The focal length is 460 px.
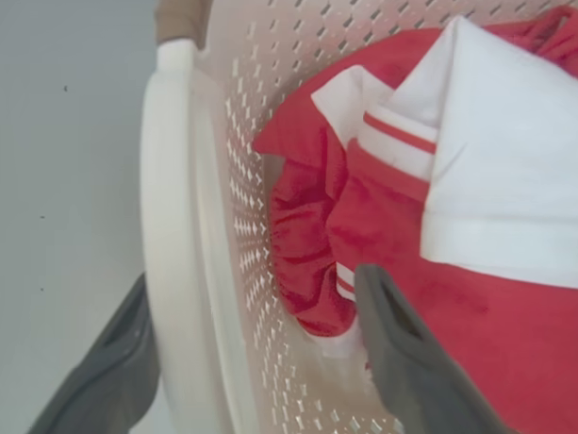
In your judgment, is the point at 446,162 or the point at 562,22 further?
the point at 562,22

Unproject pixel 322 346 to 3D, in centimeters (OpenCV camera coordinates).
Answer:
(1.4, 5.8, 20.6)

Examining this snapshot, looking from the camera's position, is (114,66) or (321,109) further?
(114,66)

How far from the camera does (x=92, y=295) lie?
0.27 meters

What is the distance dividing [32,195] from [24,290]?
5.5 cm

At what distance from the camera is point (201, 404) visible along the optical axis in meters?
0.09

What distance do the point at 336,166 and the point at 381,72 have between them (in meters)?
0.04

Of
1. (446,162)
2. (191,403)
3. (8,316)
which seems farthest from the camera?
(8,316)

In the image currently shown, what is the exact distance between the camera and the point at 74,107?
267 mm

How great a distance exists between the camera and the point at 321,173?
7.74 inches

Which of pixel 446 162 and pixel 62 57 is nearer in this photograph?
pixel 446 162

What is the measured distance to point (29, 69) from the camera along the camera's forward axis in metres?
0.27

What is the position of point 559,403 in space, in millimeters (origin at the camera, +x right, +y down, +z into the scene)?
(91, 63, 156)

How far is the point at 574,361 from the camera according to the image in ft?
0.51

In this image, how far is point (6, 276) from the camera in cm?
26.3

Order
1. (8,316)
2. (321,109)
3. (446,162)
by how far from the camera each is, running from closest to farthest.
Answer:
(446,162)
(321,109)
(8,316)

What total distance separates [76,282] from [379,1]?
216 mm

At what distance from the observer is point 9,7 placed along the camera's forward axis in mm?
264

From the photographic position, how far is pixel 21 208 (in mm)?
264

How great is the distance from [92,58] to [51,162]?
65 millimetres

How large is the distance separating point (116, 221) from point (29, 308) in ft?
0.24

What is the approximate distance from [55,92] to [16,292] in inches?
4.66

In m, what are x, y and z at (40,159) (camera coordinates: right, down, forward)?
(-0.144, -0.033, 0.265)
